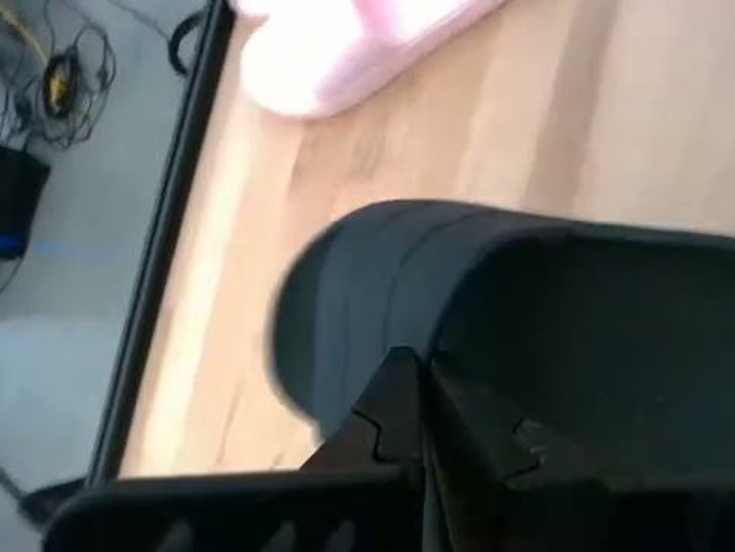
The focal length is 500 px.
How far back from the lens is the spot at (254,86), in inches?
15.8in from the camera.
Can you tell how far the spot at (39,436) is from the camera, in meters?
That's 2.023m.
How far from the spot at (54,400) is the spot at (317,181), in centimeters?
approx 208.7cm
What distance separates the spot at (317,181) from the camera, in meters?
The depth is 0.392m.
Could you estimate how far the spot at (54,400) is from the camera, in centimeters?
Roughly 199.0cm from the viewpoint.
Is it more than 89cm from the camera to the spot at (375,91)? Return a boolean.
false
